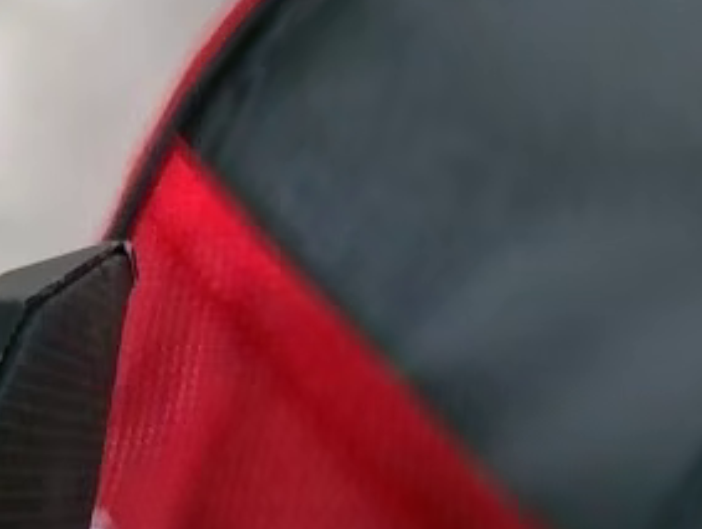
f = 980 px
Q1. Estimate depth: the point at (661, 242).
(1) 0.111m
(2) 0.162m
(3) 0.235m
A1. (1)

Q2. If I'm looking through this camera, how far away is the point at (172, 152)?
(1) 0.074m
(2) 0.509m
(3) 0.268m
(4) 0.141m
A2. (4)

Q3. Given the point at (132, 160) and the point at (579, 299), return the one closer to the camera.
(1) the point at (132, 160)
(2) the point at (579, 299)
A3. (2)

